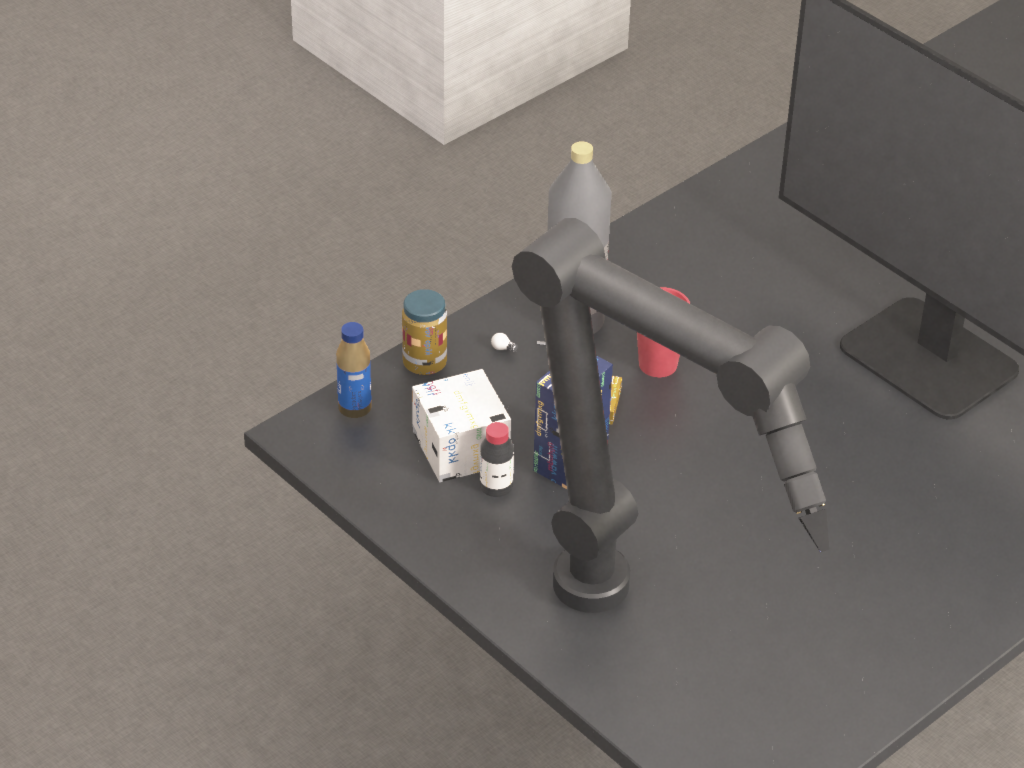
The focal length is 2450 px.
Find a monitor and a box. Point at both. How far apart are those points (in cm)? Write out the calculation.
Monitor: at (913, 198), depth ≈ 339.6 cm
Box: at (455, 421), depth ≈ 329.6 cm
Gap in the image plane ≈ 70.4 cm
Depth gap = 339.6 − 329.6 = 10.0 cm
Total distance = √(gap in the image plane² + depth gap²) = √(70.4² + 10.0²) = 71.1 cm
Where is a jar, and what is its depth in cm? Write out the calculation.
Position in the image: (424, 332)
Opposite edges: (424, 289), (424, 374)
Span in pixels = 374 − 289 = 85 px
True span ≈ 12.4 cm
Depth = focal length × true span ÷ span in pixels = 2450 × 12.4 ÷ 85 = 357.4 cm
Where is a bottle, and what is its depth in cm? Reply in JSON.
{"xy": [496, 461], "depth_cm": 326.7}
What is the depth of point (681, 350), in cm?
285.8
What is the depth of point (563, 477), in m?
3.32
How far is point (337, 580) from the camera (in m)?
4.12
